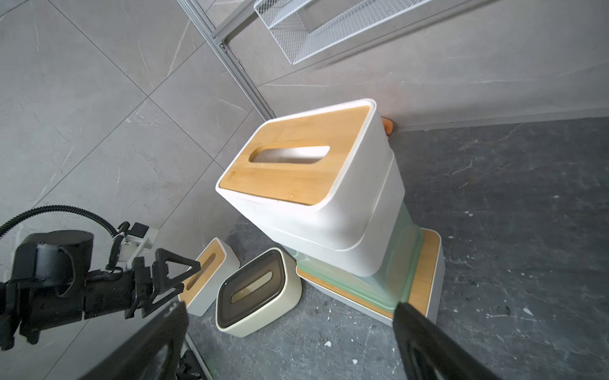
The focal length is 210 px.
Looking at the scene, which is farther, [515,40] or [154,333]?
[515,40]

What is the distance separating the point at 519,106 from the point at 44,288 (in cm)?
82.5

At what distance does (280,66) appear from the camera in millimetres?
673

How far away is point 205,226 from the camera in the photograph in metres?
0.76

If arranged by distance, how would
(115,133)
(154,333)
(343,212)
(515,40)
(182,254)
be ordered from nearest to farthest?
(154,333) < (343,212) < (515,40) < (115,133) < (182,254)

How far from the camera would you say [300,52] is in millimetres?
496

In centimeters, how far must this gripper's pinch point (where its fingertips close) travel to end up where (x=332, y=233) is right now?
8.5

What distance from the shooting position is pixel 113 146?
22.40 inches

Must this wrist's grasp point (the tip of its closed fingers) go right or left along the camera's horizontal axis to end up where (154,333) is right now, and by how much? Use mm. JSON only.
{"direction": "left", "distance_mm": 48}

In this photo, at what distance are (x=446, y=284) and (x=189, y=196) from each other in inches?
27.98

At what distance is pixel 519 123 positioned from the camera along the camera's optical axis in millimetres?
422

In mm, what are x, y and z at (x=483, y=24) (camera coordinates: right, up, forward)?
(327, 267, 367)

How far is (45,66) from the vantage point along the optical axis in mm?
477

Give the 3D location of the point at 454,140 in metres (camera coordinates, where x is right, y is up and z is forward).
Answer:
(0.361, 0.105, 0.477)

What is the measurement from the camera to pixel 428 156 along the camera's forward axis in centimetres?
49.1

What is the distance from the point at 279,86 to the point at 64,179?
0.64 metres

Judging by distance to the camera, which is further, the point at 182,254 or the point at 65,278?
the point at 182,254

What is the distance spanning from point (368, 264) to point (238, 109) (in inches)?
29.38

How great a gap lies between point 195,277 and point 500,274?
0.68 m

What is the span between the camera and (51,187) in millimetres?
501

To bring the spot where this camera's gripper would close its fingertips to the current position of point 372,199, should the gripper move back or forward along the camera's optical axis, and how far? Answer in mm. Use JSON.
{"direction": "forward", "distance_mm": 100}

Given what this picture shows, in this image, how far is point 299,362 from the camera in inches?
15.46

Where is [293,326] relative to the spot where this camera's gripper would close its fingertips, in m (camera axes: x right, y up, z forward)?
(0.001, -0.209, 0.342)

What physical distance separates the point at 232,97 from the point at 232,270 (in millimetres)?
562

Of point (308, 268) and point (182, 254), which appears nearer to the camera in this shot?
point (308, 268)

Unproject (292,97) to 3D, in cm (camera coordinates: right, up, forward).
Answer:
(-0.4, 30.8, 75.4)

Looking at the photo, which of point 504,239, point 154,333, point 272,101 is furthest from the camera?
point 272,101
